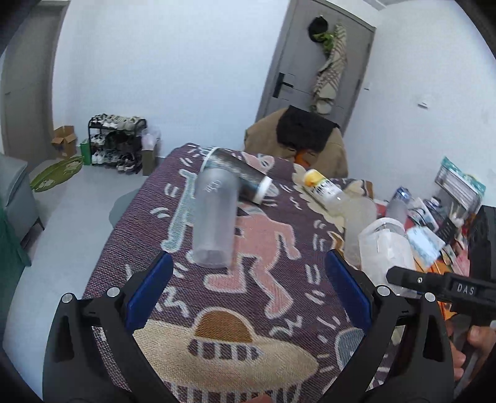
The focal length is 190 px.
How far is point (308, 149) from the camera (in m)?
0.980
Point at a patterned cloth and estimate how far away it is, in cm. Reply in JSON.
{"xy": [264, 323], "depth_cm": 20.2}
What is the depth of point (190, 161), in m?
0.452
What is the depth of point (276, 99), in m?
1.534
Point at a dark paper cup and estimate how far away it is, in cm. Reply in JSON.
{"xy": [255, 183], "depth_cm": 37.7}
